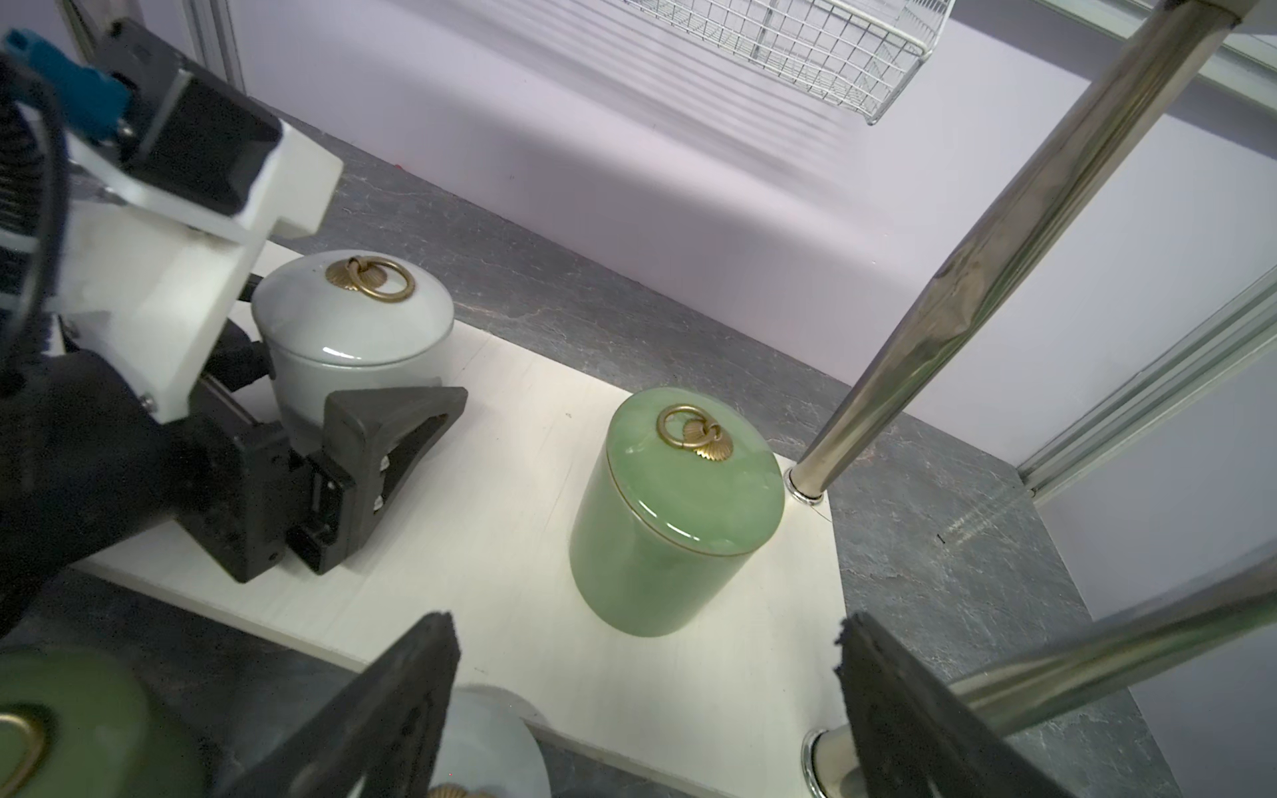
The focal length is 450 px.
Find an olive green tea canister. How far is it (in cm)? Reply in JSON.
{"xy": [685, 491], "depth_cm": 17.0}
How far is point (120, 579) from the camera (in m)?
0.172
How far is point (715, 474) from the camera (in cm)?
17.6
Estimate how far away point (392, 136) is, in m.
0.574
